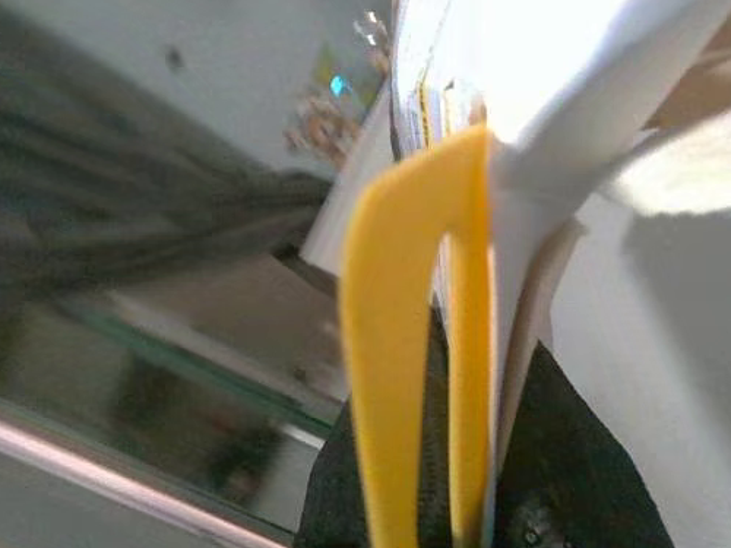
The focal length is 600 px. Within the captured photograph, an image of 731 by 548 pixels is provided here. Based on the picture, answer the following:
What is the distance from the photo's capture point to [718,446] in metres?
0.17

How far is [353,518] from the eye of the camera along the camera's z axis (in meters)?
0.06

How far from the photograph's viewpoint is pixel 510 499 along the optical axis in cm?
6.0

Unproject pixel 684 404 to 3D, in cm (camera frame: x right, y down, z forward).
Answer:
(10.6, 4.3, 19.0)

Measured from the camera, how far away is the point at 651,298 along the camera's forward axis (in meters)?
0.23

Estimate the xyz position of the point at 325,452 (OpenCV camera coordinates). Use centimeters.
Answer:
(-0.5, 2.1, 6.9)

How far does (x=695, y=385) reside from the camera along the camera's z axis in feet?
0.62

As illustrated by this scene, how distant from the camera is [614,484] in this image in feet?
0.20

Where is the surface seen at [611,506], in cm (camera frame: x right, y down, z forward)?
(2.5, 2.4, 5.8)

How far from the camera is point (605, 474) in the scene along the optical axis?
0.199ft

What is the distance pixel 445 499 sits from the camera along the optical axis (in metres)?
0.06

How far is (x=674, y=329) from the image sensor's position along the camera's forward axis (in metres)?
0.21
